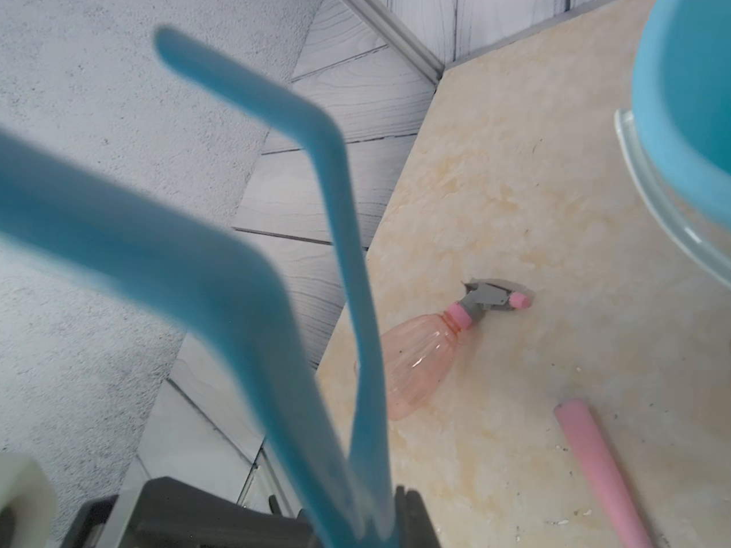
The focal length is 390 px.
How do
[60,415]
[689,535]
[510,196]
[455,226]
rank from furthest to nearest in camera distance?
[60,415] → [455,226] → [510,196] → [689,535]

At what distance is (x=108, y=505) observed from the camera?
0.147 meters

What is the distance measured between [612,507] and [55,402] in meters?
0.701

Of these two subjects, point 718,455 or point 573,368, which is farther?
point 573,368

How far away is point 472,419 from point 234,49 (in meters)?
0.599

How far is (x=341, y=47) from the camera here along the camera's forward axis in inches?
26.54

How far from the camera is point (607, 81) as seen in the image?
0.408 meters

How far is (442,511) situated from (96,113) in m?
0.636

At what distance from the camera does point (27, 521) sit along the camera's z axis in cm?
9.8

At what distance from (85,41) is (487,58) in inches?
22.44

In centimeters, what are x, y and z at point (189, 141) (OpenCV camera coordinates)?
(-26.9, -18.8, 59.8)

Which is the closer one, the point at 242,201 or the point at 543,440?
the point at 543,440

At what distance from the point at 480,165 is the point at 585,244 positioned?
205mm

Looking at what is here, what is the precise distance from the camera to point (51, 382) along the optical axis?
0.570 meters

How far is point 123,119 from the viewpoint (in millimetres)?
554

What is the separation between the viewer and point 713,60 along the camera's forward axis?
0.176 m

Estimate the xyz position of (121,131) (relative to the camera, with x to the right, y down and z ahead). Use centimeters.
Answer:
(-34.5, -18.8, 55.5)

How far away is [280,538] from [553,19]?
626mm

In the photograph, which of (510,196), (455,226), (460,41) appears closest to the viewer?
(510,196)

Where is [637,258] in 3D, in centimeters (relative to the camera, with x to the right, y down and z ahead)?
(23.0, -1.2, 32.2)

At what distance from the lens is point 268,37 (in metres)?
0.627

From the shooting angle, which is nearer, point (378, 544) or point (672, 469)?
point (378, 544)

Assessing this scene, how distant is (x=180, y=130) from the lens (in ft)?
1.936
